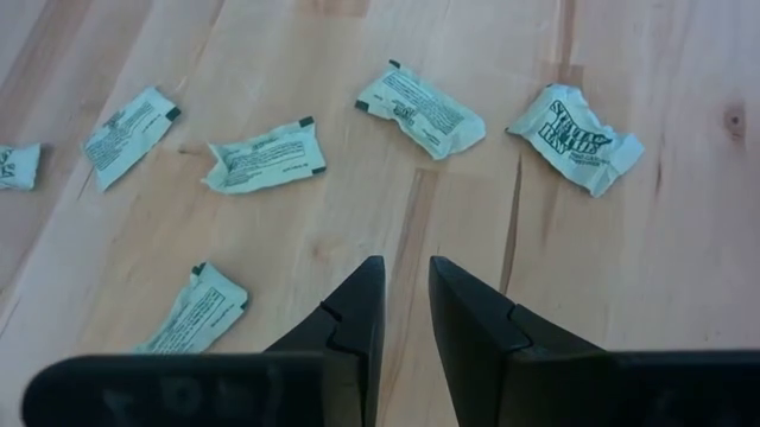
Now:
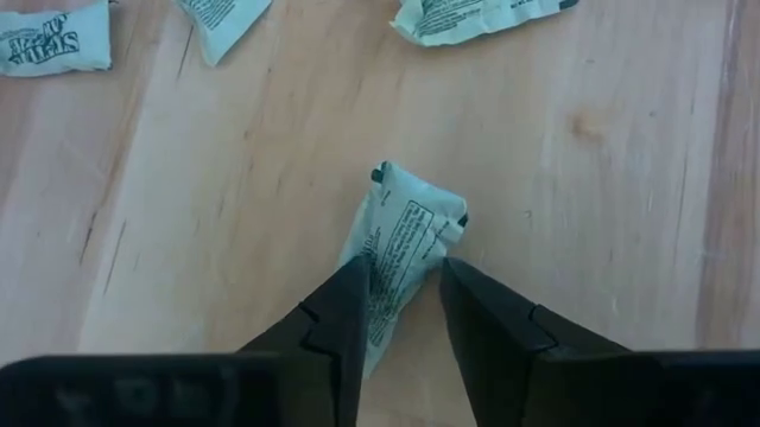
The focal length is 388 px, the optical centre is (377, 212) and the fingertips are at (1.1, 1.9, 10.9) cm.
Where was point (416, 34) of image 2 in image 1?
[223, 185]
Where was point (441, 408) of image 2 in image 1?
out of view
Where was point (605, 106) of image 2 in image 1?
[334, 238]
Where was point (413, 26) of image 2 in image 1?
[222, 180]
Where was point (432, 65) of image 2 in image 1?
[236, 204]
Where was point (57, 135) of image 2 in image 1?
out of view
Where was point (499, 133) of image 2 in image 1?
[269, 251]
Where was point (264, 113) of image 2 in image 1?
[128, 227]
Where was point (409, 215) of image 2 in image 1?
[208, 296]
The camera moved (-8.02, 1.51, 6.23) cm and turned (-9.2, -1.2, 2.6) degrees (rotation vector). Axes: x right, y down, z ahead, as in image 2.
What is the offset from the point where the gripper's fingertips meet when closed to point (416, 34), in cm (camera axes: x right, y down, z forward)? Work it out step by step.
In image 1: (223, 185)
Lens distortion: small
With the camera's turn undone = (223, 185) rotated by (9.2, 1.2, -2.6) degrees = (226, 129)
Shift in x = 226 - 416 = -190 px
Pixels from centre = 226 - 377 = -151 px
Depth = (focal length * move right - pixels from centre * move ahead) / shift = (388 * (-8.02) - (-151) * 6.23) / (-190) = (-3111.76 - (-940.73)) / (-190) = -2171.03 / (-190) = 11.4 cm
Right of the camera = (x - centre x) * depth / focal length = (416 - 377) * 11.4 / 388 = 1.1 cm
Down from the camera = (y - centre y) * depth / focal length = (34 - 212) * 11.4 / 388 = -5.2 cm
Offset = (right, down, depth) - fingertips = (1.1, -5.2, 11.4) - (1.1, 1.9, 10.9) = (0.0, -7.1, 0.5) cm
Would the fingertips close on that exact spot? no
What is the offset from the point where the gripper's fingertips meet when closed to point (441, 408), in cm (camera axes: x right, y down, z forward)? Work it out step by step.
In image 1: out of view, so can't triangulate
Depth by eye: about 10.6 cm
Right of the camera = (x - centre x) * depth / focal length = (441 - 377) * 10.6 / 388 = 1.7 cm
Down from the camera = (y - centre y) * depth / focal length = (408 - 212) * 10.6 / 388 = 5.4 cm
Offset = (right, down, depth) - fingertips = (1.7, 5.4, 10.6) - (1.1, 1.9, 10.9) = (0.6, 3.5, -0.3) cm
Would the fingertips close on that exact spot? no
